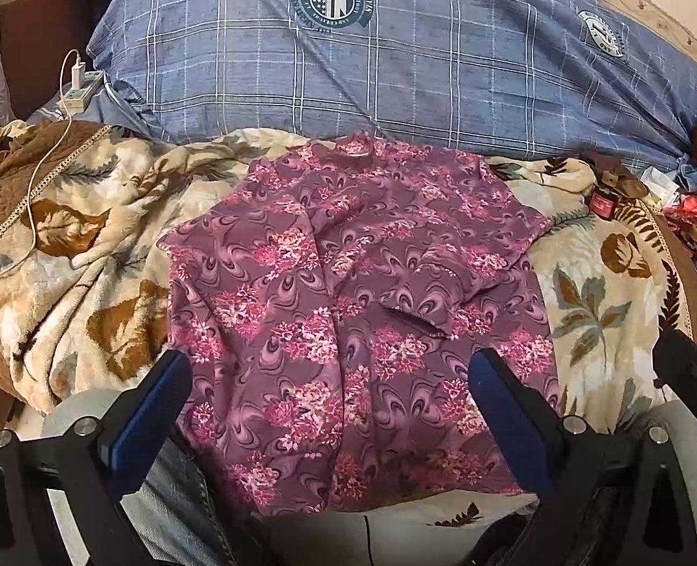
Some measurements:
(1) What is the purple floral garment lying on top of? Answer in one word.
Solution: Blanket
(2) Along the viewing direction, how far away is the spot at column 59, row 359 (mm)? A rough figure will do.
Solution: About 277 millimetres
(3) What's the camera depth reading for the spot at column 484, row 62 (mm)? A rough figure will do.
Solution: About 500 millimetres
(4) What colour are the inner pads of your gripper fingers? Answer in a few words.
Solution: Dark blue
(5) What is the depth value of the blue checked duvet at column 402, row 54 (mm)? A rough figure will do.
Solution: About 503 millimetres
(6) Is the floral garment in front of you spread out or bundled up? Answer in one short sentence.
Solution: It is spread out mostly flat, with some creases.
